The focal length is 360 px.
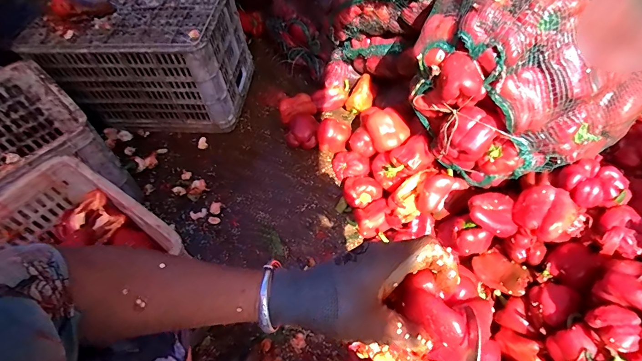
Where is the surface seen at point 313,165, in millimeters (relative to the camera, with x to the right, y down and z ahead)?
(-19, -42, 989)

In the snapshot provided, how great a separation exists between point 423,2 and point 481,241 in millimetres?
519

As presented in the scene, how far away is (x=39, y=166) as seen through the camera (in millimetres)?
664

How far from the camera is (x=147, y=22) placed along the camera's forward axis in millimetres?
930

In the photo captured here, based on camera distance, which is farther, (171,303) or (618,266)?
(618,266)

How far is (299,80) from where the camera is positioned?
1.21 meters

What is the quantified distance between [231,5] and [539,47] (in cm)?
83.5

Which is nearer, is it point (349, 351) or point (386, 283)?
point (386, 283)

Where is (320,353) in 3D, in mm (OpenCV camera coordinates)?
(0, 341, 708)

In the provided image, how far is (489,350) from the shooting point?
63.8cm

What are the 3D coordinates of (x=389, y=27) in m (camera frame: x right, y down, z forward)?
(0.173, -0.384, 0.901)

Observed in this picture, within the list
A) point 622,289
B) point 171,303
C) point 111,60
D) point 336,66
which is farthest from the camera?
point 336,66

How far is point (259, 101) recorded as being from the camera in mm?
1162

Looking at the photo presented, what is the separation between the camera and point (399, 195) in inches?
31.59

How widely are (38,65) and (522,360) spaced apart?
1223mm

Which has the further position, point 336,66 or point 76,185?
point 336,66

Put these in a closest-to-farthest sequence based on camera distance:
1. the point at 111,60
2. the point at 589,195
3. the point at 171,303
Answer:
the point at 171,303 < the point at 589,195 < the point at 111,60

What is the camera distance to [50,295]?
247mm

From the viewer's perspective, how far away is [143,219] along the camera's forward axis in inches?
22.82

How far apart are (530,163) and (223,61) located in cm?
80.2

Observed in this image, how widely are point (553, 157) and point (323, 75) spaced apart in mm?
694

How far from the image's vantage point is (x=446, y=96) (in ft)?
2.02

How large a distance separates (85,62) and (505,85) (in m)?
0.95
